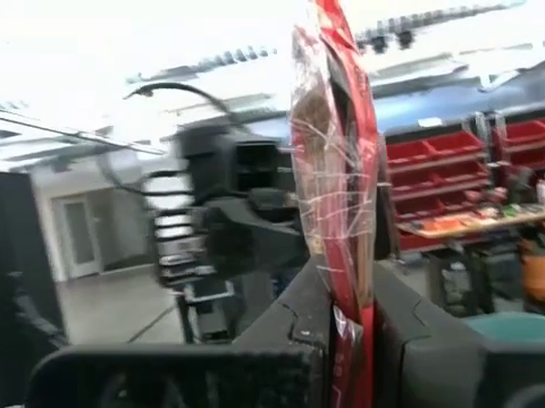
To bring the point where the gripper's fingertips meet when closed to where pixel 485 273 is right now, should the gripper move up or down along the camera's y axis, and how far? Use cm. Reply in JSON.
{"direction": "down", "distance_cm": 47.1}

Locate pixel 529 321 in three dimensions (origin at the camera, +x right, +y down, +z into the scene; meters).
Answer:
(0.329, 0.151, 0.444)

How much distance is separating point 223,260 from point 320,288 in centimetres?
19.2

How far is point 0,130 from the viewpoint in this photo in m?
4.445

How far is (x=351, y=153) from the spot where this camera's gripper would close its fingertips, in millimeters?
44

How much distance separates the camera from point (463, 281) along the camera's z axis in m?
2.496

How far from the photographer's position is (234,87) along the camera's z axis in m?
4.388

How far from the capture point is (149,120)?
15.925 ft

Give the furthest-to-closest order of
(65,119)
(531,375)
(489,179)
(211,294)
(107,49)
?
(65,119) → (107,49) → (489,179) → (211,294) → (531,375)

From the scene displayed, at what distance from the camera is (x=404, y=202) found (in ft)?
11.542

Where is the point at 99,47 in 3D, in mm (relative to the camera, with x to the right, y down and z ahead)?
(-1756, -1602, 3848)

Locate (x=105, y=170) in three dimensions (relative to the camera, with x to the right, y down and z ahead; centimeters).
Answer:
(-214.9, -43.1, 487.7)

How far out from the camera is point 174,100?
4.875 meters

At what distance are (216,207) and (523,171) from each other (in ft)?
12.455

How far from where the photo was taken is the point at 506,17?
12.534 ft

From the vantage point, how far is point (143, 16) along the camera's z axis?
3608mm

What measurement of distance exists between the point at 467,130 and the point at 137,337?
3699 mm

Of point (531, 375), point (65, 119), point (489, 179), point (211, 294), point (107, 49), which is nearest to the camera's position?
point (531, 375)

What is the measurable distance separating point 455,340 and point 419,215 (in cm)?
370.6

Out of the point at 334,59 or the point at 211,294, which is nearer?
the point at 334,59

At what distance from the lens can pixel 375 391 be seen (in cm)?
7.1

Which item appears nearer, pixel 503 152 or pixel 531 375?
pixel 531 375

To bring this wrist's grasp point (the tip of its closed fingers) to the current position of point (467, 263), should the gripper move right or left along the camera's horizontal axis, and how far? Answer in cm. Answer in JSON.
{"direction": "right", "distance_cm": 138.4}

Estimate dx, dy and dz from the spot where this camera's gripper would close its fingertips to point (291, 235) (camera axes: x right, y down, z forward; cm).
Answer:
(-0.6, 0.0, 12.0)

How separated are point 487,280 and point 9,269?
8.899 ft

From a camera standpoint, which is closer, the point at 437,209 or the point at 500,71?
the point at 437,209

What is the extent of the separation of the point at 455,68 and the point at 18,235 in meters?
4.579
